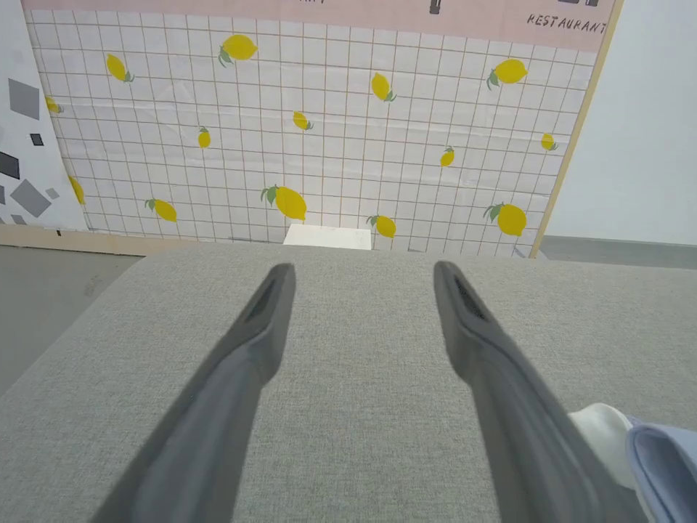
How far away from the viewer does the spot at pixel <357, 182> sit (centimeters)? 86.5 cm
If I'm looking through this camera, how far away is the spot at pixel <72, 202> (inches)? 35.7 in
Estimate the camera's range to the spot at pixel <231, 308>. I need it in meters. 0.333 m
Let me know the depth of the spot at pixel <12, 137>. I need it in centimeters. 81.5 cm
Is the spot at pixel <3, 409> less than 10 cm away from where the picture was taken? no
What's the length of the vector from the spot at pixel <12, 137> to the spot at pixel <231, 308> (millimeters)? 914 mm
